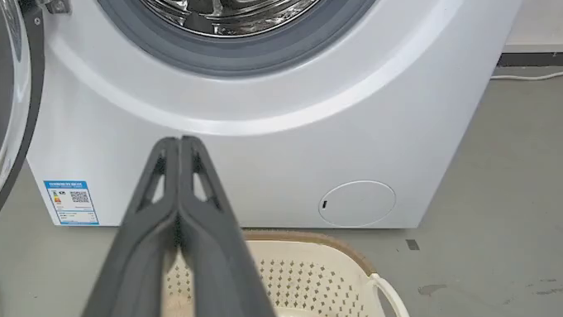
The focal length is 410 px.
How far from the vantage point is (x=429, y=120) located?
21.90 inches

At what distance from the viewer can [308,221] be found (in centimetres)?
67.9

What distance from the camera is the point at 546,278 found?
716 mm

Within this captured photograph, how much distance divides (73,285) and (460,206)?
2.219ft

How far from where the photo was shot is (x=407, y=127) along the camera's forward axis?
560 mm

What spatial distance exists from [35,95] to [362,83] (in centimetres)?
37.8

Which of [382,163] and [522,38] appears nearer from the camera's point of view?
[382,163]

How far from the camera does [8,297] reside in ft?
1.845

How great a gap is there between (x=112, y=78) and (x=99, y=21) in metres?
0.075

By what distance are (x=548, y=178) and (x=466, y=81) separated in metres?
0.479

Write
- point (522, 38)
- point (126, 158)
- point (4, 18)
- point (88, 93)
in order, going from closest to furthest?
point (4, 18) → point (88, 93) → point (126, 158) → point (522, 38)

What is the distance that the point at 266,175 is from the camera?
1.949ft

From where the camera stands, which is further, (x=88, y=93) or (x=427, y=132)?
(x=427, y=132)

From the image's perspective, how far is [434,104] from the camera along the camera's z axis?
53.8cm

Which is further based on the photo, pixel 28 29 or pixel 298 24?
pixel 298 24

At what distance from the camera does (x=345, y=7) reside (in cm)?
45.6

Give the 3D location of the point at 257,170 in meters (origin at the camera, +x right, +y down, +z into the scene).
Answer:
(-0.036, 0.017, 0.585)

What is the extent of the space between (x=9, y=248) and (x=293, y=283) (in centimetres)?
47.3

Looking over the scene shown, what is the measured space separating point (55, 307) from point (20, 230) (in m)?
0.178

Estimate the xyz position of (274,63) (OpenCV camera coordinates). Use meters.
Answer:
(-0.009, -0.114, 0.491)

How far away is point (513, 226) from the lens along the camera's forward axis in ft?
2.576

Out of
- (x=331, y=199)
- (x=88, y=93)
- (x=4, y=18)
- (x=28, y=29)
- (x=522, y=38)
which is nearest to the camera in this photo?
(x=4, y=18)

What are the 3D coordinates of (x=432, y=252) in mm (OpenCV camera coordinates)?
(236, 150, 726)
